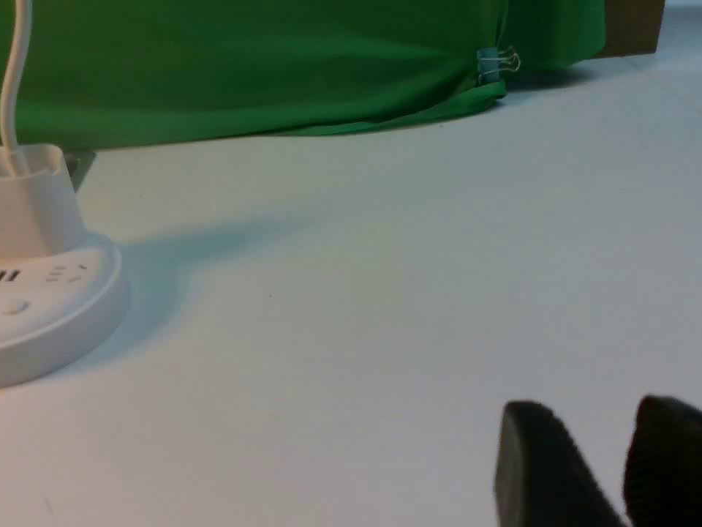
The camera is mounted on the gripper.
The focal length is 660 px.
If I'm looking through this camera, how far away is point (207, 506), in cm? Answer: Around 29.4 centimetres
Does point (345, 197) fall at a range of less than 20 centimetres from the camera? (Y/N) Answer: N
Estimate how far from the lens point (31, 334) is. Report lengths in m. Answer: Around 0.365 metres
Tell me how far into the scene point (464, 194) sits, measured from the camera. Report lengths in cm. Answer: Around 51.8 centimetres
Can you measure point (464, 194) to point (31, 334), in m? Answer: Around 0.320 metres
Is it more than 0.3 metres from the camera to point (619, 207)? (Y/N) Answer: Y
